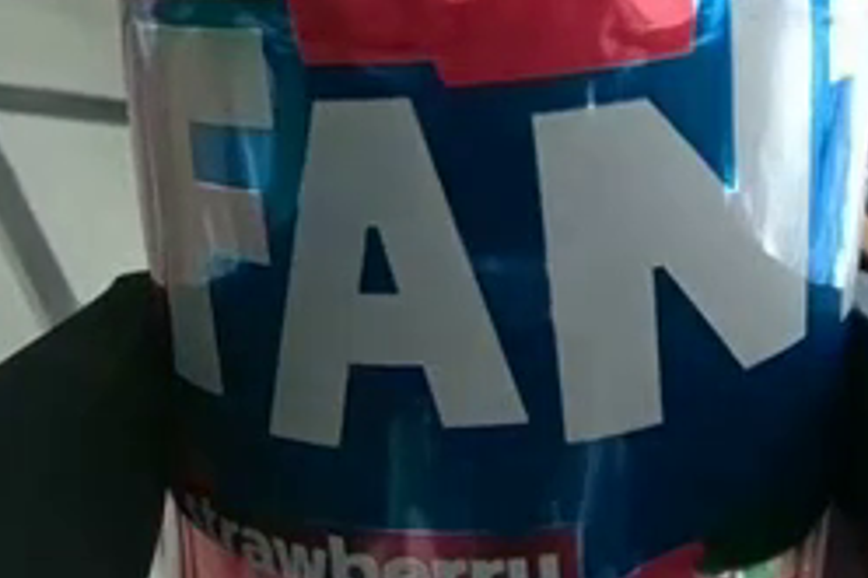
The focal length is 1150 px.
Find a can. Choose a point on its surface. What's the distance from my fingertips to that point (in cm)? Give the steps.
Where the fingertips would meet: at (521, 337), depth ≈ 10.9 cm
Can: at (505, 64), depth ≈ 7.5 cm
Ahead = object depth − fingertip depth = 7.5 − 10.9 = -3.4 cm
Right of the fingertips ≈ -0.4 cm
Down from the fingertips ≈ -2.4 cm
Straight-line distance = √(ahead² + right² + down²) = √((-3.4)² + (-0.4)² + (-2.4)²) = 4.2 cm
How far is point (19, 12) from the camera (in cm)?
224.3
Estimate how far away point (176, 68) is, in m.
0.083
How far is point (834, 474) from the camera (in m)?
0.096
